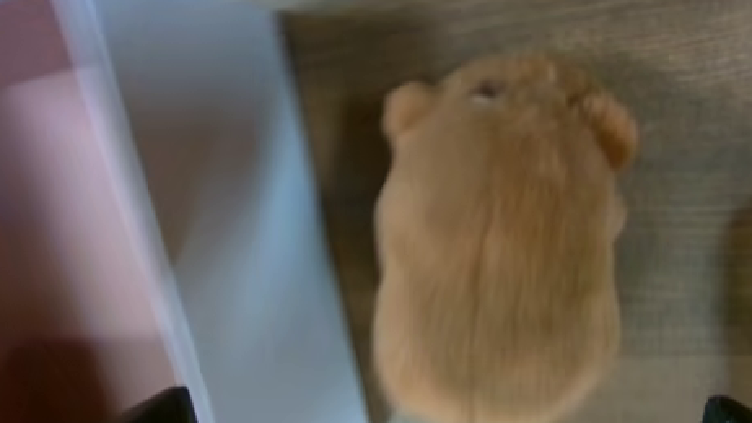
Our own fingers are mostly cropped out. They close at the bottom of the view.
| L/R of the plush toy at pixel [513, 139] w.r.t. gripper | right |
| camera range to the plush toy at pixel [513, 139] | 13 centimetres |
